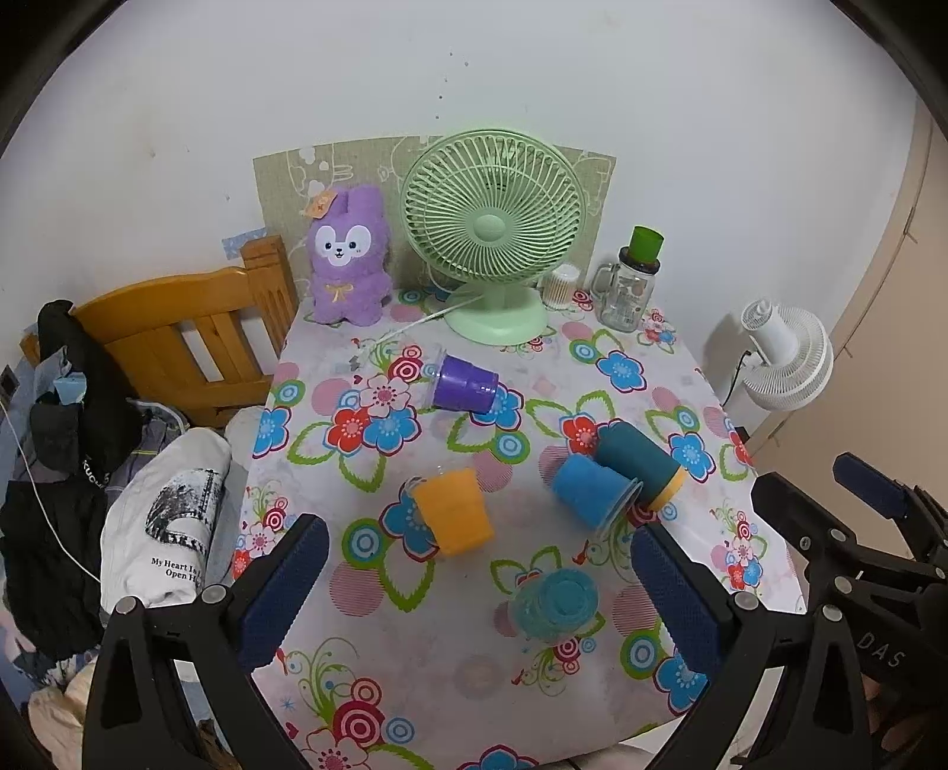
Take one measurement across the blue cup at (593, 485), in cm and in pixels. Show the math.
Actual size ≈ 5.9 cm
Edge pixels: (577, 517), (604, 467)
Size in the image = √((604 − 577)² + (517 − 467)²) = 57 px
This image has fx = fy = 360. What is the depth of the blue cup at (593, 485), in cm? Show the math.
Distance from the camera = focal length × actual size / size in the image = 360 × 5.9 / 57 = 37.3 cm
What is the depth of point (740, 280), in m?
0.702
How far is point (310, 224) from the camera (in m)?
0.474
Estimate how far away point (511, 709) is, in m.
0.255
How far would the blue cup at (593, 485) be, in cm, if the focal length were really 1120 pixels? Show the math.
Distance from the camera = focal length × actual size / size in the image = 1120 × 5.9 / 57 = 115.9 cm
